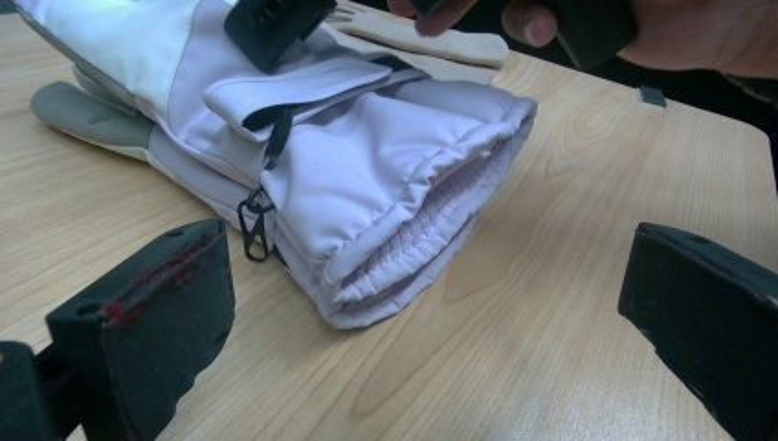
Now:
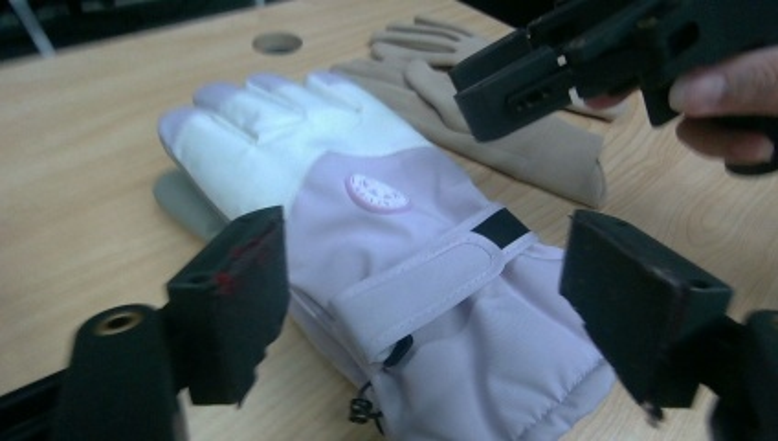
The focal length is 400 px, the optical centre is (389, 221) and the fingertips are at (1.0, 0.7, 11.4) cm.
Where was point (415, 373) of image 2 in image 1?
[300, 143]
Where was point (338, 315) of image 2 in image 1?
[214, 100]
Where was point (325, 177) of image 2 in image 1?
[210, 12]
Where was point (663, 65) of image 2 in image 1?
out of view
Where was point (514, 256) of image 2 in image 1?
[404, 75]
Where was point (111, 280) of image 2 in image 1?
out of view
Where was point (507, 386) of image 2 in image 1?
[399, 147]
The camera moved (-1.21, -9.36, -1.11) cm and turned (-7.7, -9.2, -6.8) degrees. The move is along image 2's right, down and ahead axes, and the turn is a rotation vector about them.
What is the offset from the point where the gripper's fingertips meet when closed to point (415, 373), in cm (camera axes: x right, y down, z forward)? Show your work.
In image 1: (300, 143)
Lens distortion: small
With the camera's turn undone = (300, 143) rotated by (7.7, 9.2, 6.8) degrees = (377, 81)
Disparity in y = 81 − 373 = -292 px
Pixels from centre = 81 − 221 = -140 px
Depth = (focal length × move down − pixels from centre × move ahead) / disparity = (400 × (-9.36) − (-140) × (-1.11)) / (-292) = (-3744 − 155.4) / (-292) = -3899.4 / (-292) = 13.4 cm
Right of the camera = (x − centre x) × depth / focal length = (415 − 389) × 13.4 / 400 = 0.9 cm
Down from the camera = (y − centre y) × depth / focal length = (373 − 221) × 13.4 / 400 = 5.1 cm
Offset = (right, down, depth) − fingertips = (0.9, 5.1, 13.4) − (1.0, 0.7, 11.4) = (-0.1, 4.4, 2.0) cm
Is that point where the fingertips would close? no
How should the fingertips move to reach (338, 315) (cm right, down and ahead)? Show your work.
In image 1: (214, 100)
Lens distortion: small
With the camera's turn undone = (214, 100) rotated by (7.7, 9.2, 6.8) degrees = (297, 30)
Disparity in y = 30 − 315 = -285 px
Pixels from centre = 30 − 221 = -191 px
Depth = (focal length × move down − pixels from centre × move ahead) / disparity = (400 × (-9.36) − (-191) × (-1.11)) / (-285) = (-3744 − 212.01) / (-285) = -3956.01 / (-285) = 13.9 cm
Right of the camera = (x − centre x) × depth / focal length = (338 − 389) × 13.9 / 400 = -1.8 cm
Down from the camera = (y − centre y) × depth / focal length = (315 − 221) × 13.9 / 400 = 3.3 cm
Offset = (right, down, depth) − fingertips = (-1.8, 3.3, 13.9) − (1.0, 0.7, 11.4) = (-2.8, 2.6, 2.5) cm
Is that point where the fingertips would close? no
